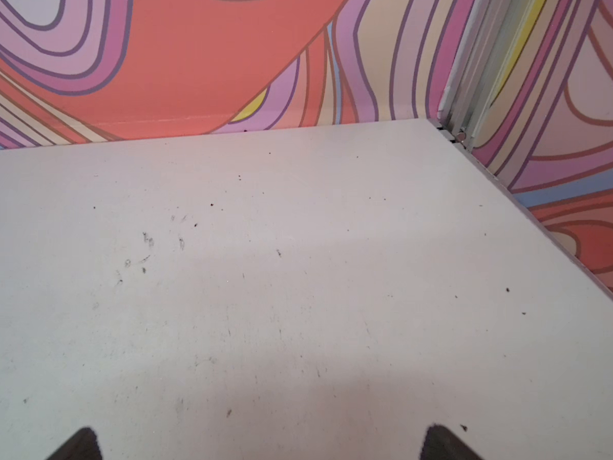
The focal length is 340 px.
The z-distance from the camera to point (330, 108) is 429 mm.
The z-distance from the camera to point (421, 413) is 179 mm.
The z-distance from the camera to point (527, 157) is 388 mm.
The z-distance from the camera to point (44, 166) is 309 mm.
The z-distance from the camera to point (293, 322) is 209 mm.
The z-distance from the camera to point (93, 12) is 321 mm.
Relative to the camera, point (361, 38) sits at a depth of 394 mm.
